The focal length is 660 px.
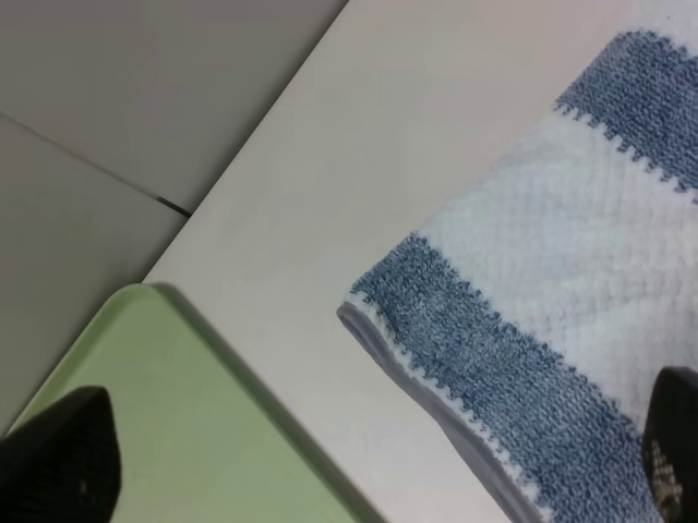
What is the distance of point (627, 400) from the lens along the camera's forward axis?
263 mm

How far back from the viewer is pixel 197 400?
0.402 metres

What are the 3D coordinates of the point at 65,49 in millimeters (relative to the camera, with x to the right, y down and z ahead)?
(-145, -107, 345)

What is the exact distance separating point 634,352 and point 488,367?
0.060 m

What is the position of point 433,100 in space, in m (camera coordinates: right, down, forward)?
(0.049, -0.089, 0.380)

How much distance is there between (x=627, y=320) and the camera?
269 millimetres

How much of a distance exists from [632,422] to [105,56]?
313mm

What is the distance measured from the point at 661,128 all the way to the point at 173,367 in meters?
0.306

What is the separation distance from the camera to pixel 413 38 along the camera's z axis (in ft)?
1.320

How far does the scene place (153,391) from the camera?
0.424 meters

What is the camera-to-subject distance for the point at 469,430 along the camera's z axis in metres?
0.294

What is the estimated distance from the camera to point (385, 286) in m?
0.328

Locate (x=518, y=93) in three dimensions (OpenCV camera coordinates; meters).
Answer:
(0.090, -0.086, 0.353)

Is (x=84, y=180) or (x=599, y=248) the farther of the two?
(x=84, y=180)

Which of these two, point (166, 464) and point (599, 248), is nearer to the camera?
point (599, 248)

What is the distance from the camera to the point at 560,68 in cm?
34.3

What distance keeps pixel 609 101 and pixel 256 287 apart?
0.733 ft

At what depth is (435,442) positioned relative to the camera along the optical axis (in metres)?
0.322

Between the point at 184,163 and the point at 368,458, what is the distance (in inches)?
8.89

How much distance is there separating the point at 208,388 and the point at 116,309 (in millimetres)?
107

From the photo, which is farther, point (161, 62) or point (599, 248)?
point (161, 62)
